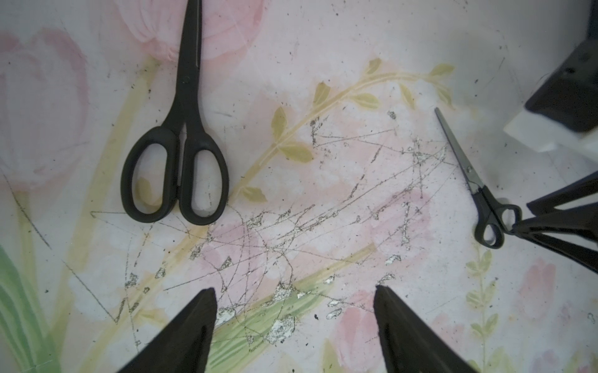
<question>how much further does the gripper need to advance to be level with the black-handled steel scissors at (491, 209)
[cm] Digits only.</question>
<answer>11.9</answer>
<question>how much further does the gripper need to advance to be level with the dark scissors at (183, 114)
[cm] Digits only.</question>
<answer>9.6</answer>
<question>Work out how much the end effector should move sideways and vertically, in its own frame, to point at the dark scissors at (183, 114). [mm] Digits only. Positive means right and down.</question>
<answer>-81, -60</answer>
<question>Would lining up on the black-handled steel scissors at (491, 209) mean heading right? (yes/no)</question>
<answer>Yes</answer>
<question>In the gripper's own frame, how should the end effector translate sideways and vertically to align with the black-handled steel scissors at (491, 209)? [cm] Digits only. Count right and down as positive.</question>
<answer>20.3, 3.3</answer>
